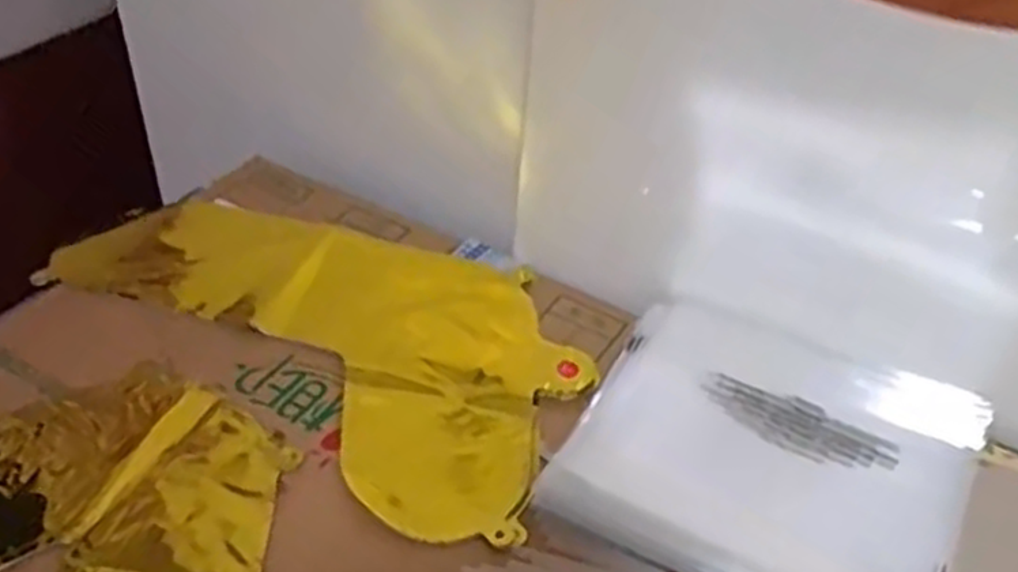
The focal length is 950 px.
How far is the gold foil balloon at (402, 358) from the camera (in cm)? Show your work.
Edges: (96, 234), (524, 541)
Actual span ≈ 36.1 cm
Span in the image = √((524 − 96)² + (541 − 234)²) = 527 px
Distance = focal length × actual span ÷ span in the image = 950 × 36.1 ÷ 527 = 65.1 cm
